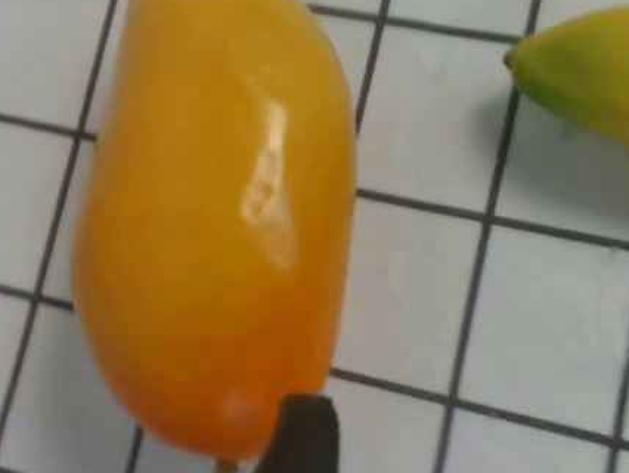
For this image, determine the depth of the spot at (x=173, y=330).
18.9 centimetres
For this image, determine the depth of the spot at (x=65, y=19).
28.4 centimetres
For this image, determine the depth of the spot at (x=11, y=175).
27.6 centimetres
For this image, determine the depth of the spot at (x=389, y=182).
25.6 centimetres
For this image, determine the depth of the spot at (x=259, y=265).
19.0 centimetres
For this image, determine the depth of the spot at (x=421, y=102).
26.0 centimetres
